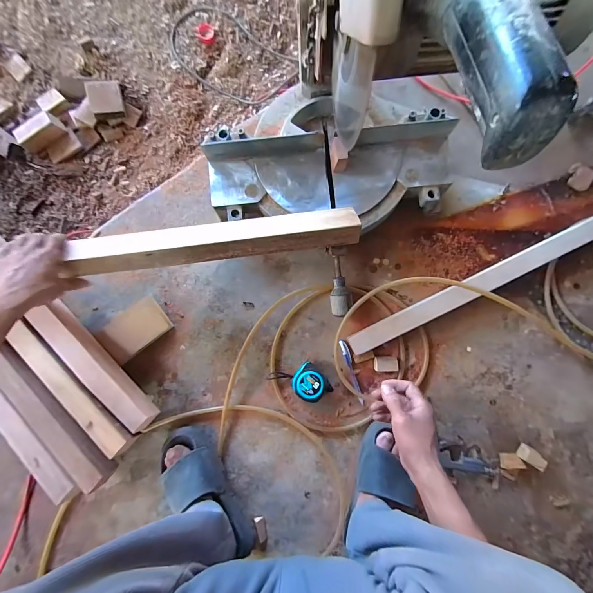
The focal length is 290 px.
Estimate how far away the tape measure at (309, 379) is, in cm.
54.8
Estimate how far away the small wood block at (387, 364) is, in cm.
55.7
